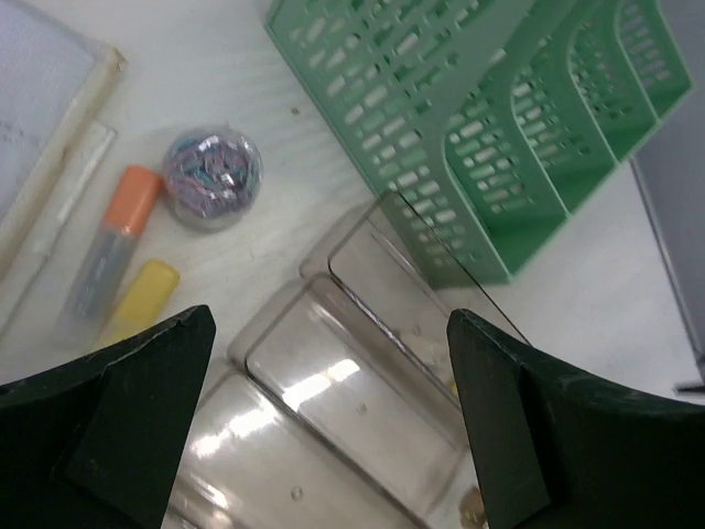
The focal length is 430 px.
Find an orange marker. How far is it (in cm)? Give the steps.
Location: (84, 314)
Opposite edges: (70, 348), (146, 169)
Size in the image = sqrt((146 - 70)**2 + (348 - 169)**2) = 194 px
True size ~ 11.9 cm
Depth = focal length * true size / size in the image = 430 * 11.9 / 194 = 26.4 cm
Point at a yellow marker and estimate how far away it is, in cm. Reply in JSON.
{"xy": [138, 311], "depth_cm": 26.7}
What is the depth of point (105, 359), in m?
0.095
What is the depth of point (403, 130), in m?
0.292
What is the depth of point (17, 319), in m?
0.254
